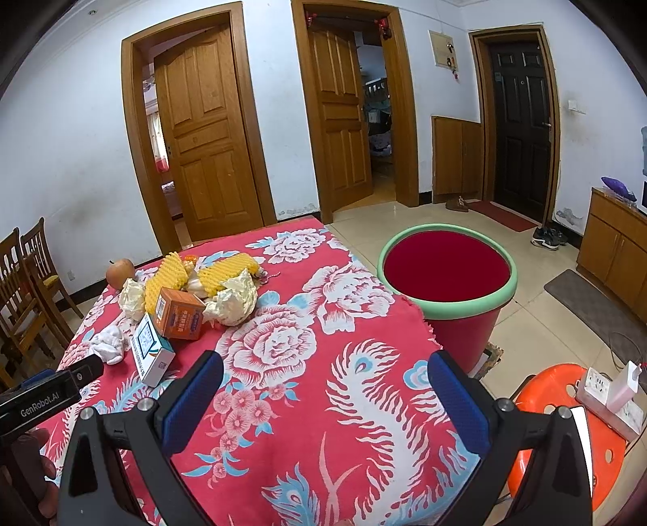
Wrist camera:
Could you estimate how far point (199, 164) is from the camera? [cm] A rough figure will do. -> That's 176 cm.
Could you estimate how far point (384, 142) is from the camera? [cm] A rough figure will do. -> That's 354 cm.
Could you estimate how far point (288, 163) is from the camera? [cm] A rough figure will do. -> That's 168 cm.
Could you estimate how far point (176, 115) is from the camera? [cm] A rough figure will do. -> That's 149 cm.
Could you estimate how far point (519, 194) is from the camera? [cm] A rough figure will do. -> That's 187 cm.
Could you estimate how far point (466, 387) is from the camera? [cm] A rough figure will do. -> That's 7 cm.
